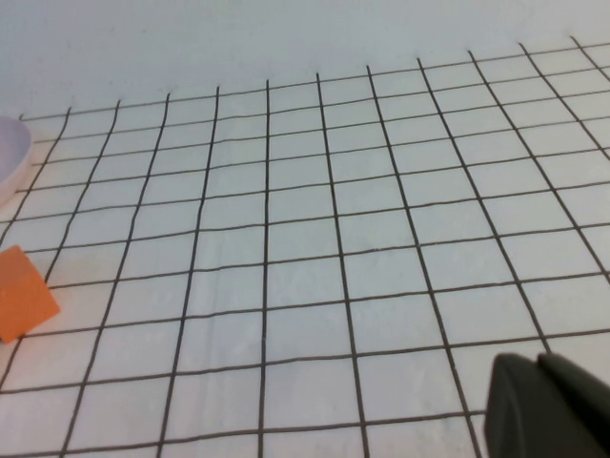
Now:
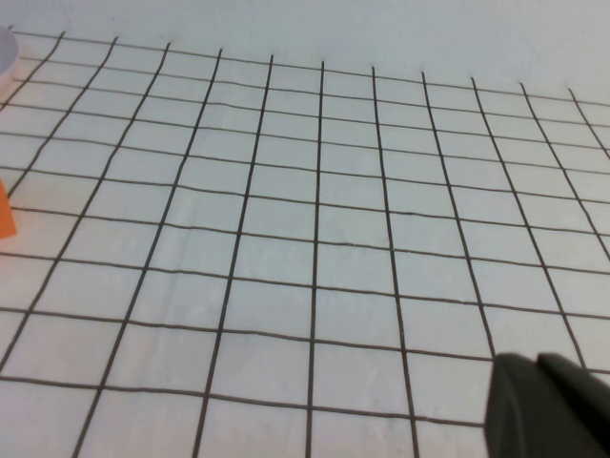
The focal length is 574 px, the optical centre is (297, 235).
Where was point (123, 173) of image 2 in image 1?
[148, 230]
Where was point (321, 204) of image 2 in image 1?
[340, 216]
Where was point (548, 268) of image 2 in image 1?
[582, 228]
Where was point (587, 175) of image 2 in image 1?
[606, 121]
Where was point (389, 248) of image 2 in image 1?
[415, 245]
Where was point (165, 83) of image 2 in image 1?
[172, 133]
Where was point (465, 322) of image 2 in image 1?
[505, 303]
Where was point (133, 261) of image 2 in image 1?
[171, 314]
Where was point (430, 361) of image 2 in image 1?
[475, 351]
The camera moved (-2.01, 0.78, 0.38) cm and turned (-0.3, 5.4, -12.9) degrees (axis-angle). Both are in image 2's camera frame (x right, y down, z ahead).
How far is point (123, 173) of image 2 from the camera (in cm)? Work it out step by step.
Same point in image 1: (148, 230)
Lens distortion: small
Without the rotation = (148, 230) rotated by (0.3, -5.4, 12.9) degrees = (94, 187)
Disparity in x = 94 - 123 = -29 px
Pixels from centre = 94 - 297 = -203 px
Depth = (focal length · move right - pixels from centre · move ahead) / disparity = (574 · (-2.01) - (-203) · 0.38) / (-29) = (-1153.74 - (-77.14)) / (-29) = -1076.6 / (-29) = 37.1 cm
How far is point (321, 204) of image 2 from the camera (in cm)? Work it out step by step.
Same point in image 1: (340, 216)
Lens distortion: small
Without the rotation = (340, 216) rotated by (0.3, -5.4, 12.9) degrees = (290, 217)
Disparity in x = 290 - 321 = -31 px
Pixels from centre = 290 - 297 = -7 px
Depth = (focal length · move right - pixels from centre · move ahead) / disparity = (574 · (-2.01) - (-7) · 0.38) / (-31) = (-1153.74 - (-2.66)) / (-31) = -1151.08 / (-31) = 37.1 cm
